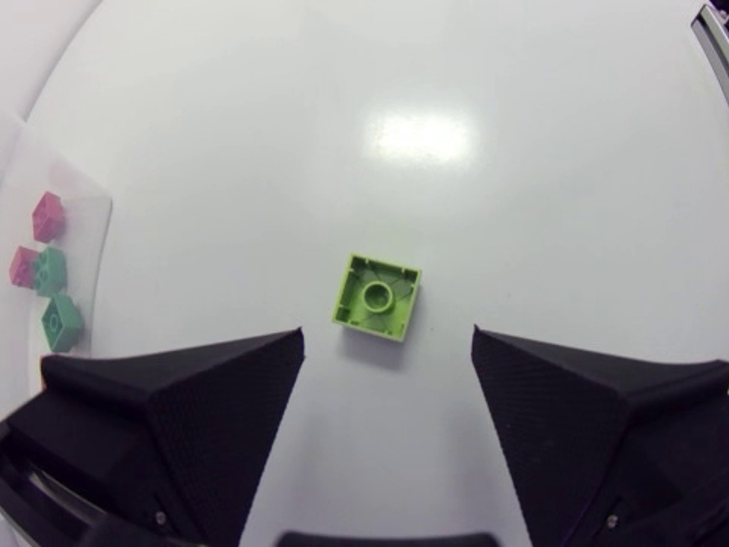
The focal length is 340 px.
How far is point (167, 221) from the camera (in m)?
0.190
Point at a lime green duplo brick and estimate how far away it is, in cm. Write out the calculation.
Pixel: (378, 289)
Edges: (368, 331), (386, 264)
Size in the image = √((386 - 368)² + (331 - 264)²) = 69 px
Real size ≈ 3.2 cm
Depth = focal length · real size / size in the image = 340 · 3.2 / 69 = 15.8 cm
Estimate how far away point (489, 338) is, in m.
0.096
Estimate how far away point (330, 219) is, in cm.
17.8
